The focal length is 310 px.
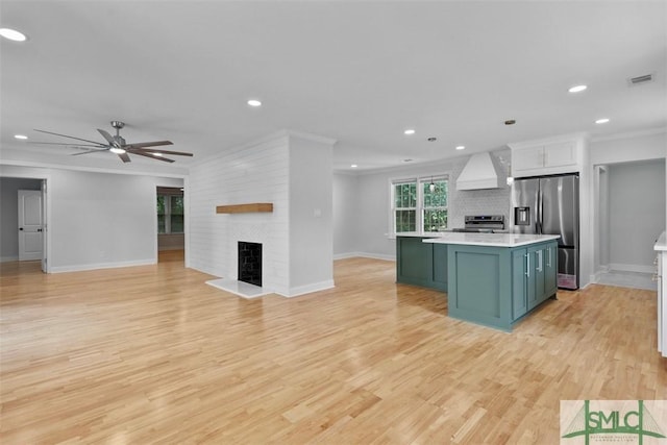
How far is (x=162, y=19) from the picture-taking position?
215cm

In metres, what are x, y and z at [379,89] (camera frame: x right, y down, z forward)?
(0.51, -1.45, 3.42)

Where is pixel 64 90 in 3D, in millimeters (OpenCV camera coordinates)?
(-2885, -1417, 3357)

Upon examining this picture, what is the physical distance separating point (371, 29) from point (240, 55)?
1.13 meters

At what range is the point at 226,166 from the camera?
21.6 ft

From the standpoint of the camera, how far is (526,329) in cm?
346

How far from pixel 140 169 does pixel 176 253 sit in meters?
4.25

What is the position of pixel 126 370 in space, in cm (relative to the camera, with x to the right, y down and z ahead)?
(-173, 124, 262)

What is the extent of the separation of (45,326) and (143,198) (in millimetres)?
5677

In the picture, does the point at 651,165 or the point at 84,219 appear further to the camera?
the point at 84,219

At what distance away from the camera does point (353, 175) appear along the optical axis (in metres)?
9.88

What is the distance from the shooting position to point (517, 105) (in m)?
3.96

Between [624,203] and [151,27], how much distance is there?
8.30 meters

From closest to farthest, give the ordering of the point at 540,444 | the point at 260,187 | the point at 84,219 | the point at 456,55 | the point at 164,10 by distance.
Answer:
the point at 540,444
the point at 164,10
the point at 456,55
the point at 260,187
the point at 84,219

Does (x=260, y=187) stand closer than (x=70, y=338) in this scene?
No

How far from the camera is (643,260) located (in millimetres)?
6176

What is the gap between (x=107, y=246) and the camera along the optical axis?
8102mm

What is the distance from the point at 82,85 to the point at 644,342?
6216 mm

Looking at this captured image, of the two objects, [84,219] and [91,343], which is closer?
[91,343]

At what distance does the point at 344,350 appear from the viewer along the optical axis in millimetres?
2953

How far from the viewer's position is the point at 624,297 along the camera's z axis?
4711 millimetres

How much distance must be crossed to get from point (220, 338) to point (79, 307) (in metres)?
2.68

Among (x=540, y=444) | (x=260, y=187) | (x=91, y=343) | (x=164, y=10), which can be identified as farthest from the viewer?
(x=260, y=187)
